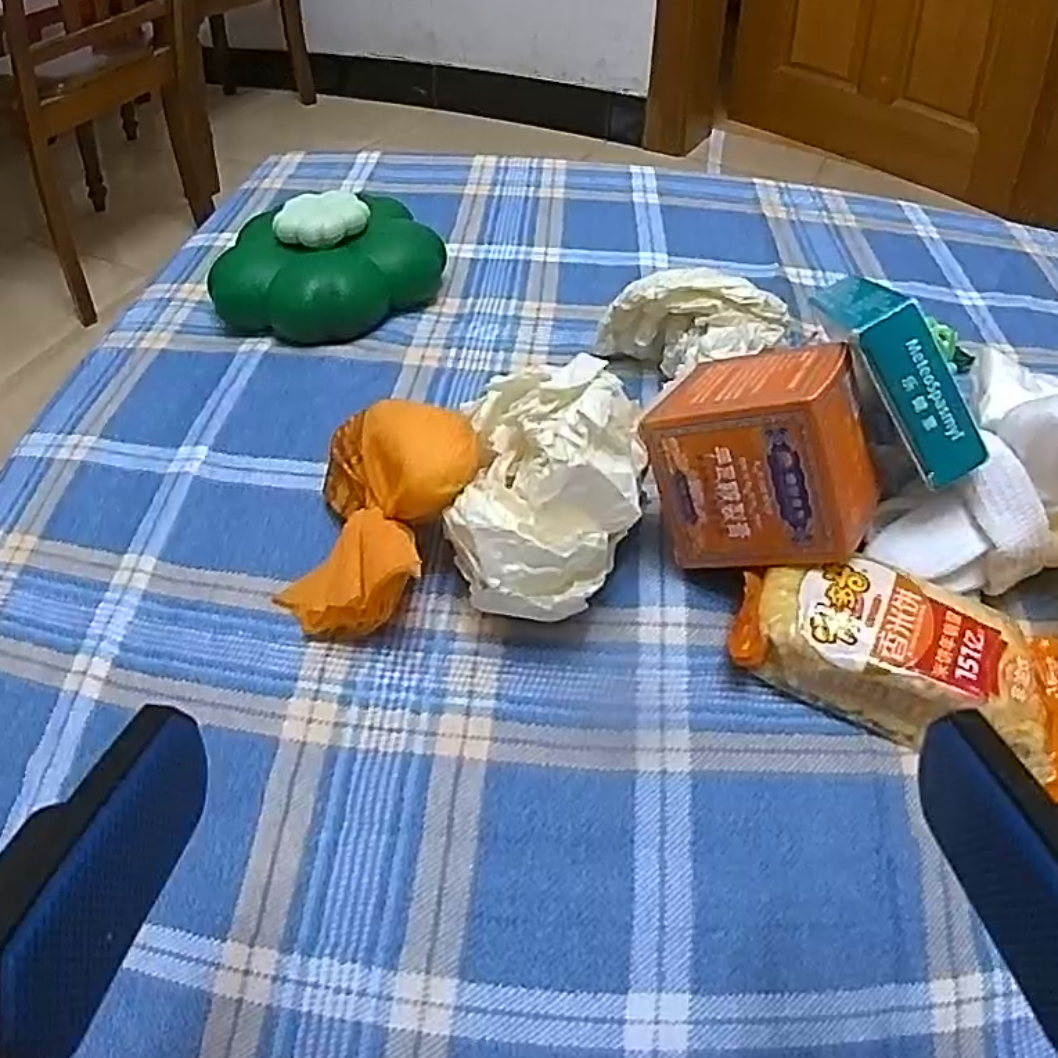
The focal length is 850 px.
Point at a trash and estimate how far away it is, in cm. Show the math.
Position in the image: (536, 531)
Edges: (519, 616), (577, 357)
Size in the image = √((577 − 519)² + (616 − 357)²) = 265 px
True size ≈ 6.7 cm
Depth = focal length × true size ÷ size in the image = 850 × 6.7 ÷ 265 = 21.5 cm
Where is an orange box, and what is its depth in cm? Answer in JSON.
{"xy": [759, 461], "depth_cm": 20.4}
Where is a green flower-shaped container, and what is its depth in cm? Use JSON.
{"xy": [267, 287], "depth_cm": 30.6}
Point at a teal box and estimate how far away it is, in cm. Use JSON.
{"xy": [913, 381], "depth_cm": 20.6}
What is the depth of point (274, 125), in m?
2.040
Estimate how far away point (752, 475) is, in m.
0.206
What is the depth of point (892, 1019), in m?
0.144
